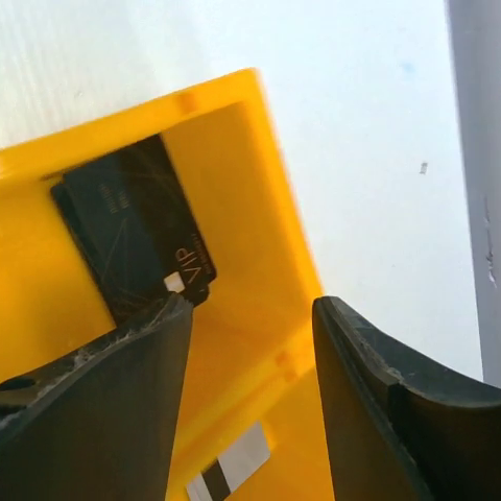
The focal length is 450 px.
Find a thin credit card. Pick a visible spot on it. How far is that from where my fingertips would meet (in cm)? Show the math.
Where the fingertips would meet: pixel (250, 304), depth ≈ 14.9 cm
Thin credit card: pixel (119, 197), depth ≈ 21.2 cm
Forward = object depth - fingertip depth = 21.2 - 14.9 = 6.3 cm
Right of the fingertips ≈ -6.3 cm
Down from the fingertips ≈ -4.2 cm
Straight-line distance = √(forward² + right² + down²) = √(6.3² + (-6.3)² + (-4.2)²) = 9.8 cm
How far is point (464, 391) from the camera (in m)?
0.068
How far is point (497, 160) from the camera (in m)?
0.455
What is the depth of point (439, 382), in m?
0.075
